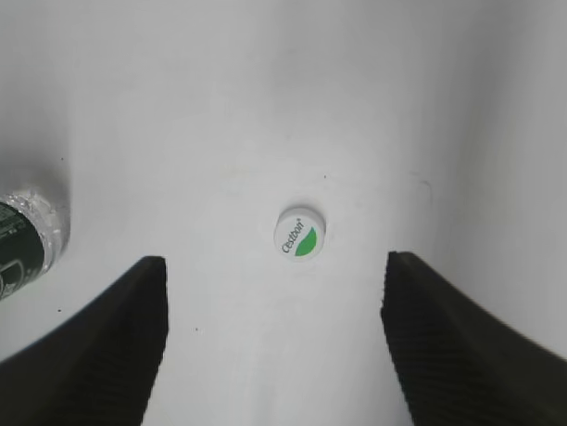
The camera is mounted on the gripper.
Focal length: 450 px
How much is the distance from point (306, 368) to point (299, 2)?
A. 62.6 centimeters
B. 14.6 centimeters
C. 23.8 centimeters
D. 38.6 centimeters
C

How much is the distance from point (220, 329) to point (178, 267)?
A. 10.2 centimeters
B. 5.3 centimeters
B

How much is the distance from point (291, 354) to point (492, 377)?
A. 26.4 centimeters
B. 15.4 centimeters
A

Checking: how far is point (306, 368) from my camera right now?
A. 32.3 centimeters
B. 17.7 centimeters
A

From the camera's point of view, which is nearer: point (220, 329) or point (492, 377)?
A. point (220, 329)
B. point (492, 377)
B

